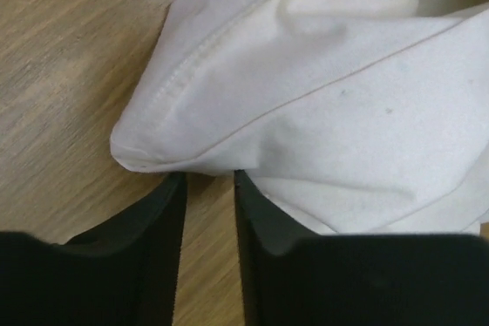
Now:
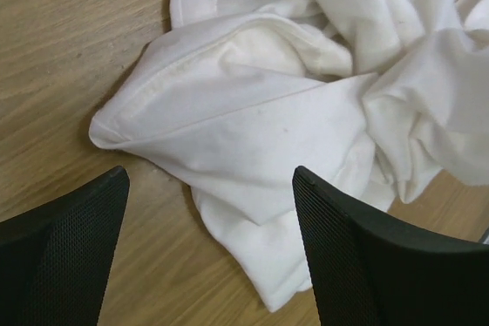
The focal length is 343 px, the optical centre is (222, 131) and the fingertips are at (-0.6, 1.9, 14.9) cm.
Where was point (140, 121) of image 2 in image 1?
[170, 135]
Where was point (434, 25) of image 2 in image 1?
out of view
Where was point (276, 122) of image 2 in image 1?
[373, 101]
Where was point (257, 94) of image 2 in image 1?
[338, 64]
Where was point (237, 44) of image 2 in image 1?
out of view
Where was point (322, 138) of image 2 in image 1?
[452, 113]
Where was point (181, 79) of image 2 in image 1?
[220, 58]
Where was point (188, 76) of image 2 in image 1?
[230, 49]
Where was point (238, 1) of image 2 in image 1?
out of view
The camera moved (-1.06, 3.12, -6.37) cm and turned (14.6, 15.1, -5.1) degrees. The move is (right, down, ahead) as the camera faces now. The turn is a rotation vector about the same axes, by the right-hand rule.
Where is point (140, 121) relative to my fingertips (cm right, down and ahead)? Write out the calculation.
Match in image 1: (170, 135)
Lens distortion: small
Corrected for the turn = (170, 135) rotated by (-14.6, -15.1, 5.1) degrees = (63, 219)
Parallax in y = 219 - 121 = 98 px
Pixels from centre = 219 - 131 = 88 px
Depth = (focal length * move down - pixels from centre * move ahead) / parallax = (343 * 3.12 - 88 * (-6.37)) / 98 = (1070.16 - (-560.56)) / 98 = 1630.72 / 98 = 16.6 cm
Right of the camera = (x - centre x) * depth / focal length = (140 - 222) * 16.6 / 343 = -4.0 cm
Down from the camera = (y - centre y) * depth / focal length = (121 - 131) * 16.6 / 343 = -0.5 cm
From the fingertips = (right, down, depth) - fingertips = (-4.0, -0.5, 16.6) - (-0.6, 1.9, 14.9) = (-3.4, -2.4, 1.7) cm
If I closed now, would that point be between the fingertips? no
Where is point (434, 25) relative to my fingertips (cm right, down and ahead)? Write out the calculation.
Match in image 1: out of view, so can't triangulate
Depth ~ 22.6 cm
Right of the camera ~ 14.2 cm
Down from the camera ~ -7.1 cm
From the fingertips = (right, down, depth) - fingertips = (14.2, -7.1, 22.6) - (-0.6, 1.9, 14.9) = (14.8, -9.0, 7.7) cm
If I closed now, would that point be between the fingertips? no
